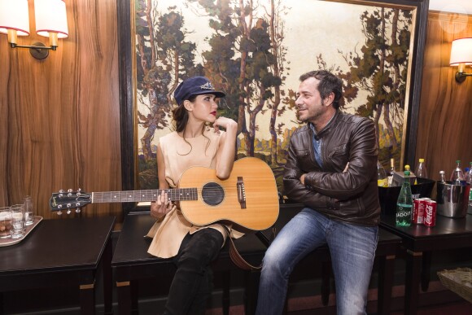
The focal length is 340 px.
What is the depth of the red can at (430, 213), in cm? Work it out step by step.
Edge pixels: (431, 199), (428, 227)
Actual size ≈ 17.7 cm
Size in the image = sqrt((431 - 428)^2 + (227 - 199)^2) = 28 px
Depth = focal length * actual size / size in the image = 340 * 17.7 / 28 = 214.9 cm
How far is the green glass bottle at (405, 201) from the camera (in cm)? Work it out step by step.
Edge pixels: (406, 170), (404, 226)
Actual size ≈ 37.3 cm
Size in the image = sqrt((406 - 404)^2 + (226 - 170)^2) = 56 px
Depth = focal length * actual size / size in the image = 340 * 37.3 / 56 = 226.5 cm
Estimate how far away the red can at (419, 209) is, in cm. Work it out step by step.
Edge pixels: (419, 198), (418, 224)
Actual size ≈ 17.5 cm
Size in the image = sqrt((419 - 418)^2 + (224 - 198)^2) = 26 px
Depth = focal length * actual size / size in the image = 340 * 17.5 / 26 = 228.8 cm
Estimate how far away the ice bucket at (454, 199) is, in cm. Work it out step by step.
Edge pixels: (452, 182), (452, 218)
Actual size ≈ 25.4 cm
Size in the image = 218 - 182 = 36 px
Depth = focal length * actual size / size in the image = 340 * 25.4 / 36 = 239.9 cm
